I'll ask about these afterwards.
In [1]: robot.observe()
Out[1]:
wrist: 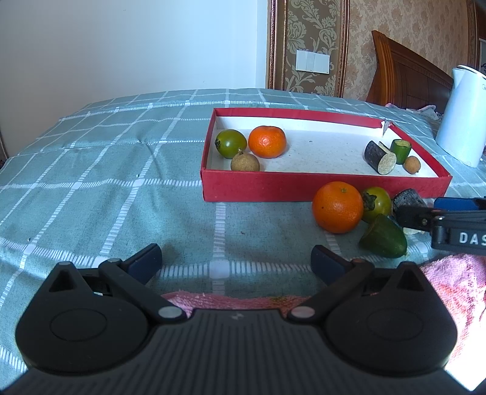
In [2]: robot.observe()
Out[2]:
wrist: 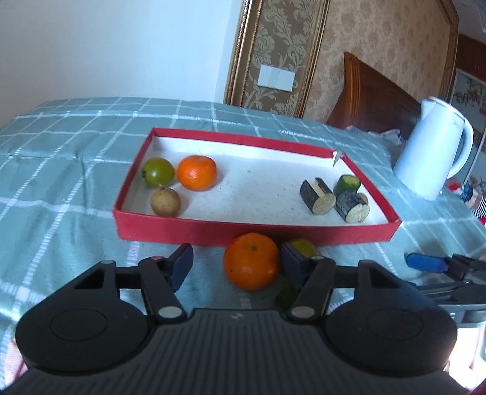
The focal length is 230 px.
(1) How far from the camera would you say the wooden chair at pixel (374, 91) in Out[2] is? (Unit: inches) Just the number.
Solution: 41.7
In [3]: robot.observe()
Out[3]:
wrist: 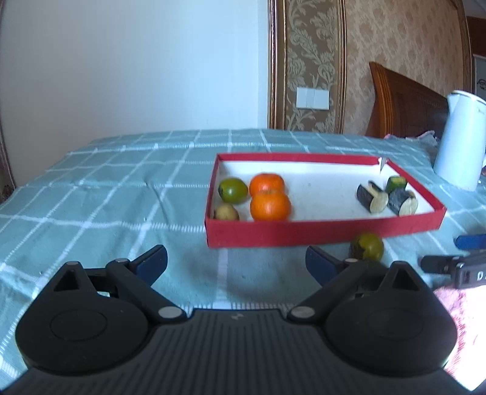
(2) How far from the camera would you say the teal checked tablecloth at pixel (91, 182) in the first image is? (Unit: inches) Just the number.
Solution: 8.9
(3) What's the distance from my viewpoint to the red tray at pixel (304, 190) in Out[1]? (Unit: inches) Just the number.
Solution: 7.6
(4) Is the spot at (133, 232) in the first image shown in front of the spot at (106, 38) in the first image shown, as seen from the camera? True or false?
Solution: True.
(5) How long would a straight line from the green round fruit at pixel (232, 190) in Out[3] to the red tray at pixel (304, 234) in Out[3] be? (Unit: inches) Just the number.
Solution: 4.0
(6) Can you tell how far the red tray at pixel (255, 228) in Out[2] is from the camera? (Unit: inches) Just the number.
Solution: 7.0
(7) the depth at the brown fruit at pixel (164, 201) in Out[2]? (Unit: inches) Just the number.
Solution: 7.7
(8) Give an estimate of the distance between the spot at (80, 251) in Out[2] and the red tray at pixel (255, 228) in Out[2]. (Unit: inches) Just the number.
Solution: 5.9
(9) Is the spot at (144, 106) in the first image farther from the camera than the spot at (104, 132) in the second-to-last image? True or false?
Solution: True.
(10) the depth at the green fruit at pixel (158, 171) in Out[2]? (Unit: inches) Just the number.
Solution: 8.9
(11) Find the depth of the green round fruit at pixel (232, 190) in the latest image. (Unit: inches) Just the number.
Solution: 10.6
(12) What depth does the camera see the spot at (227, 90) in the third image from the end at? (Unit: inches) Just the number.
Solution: 23.7
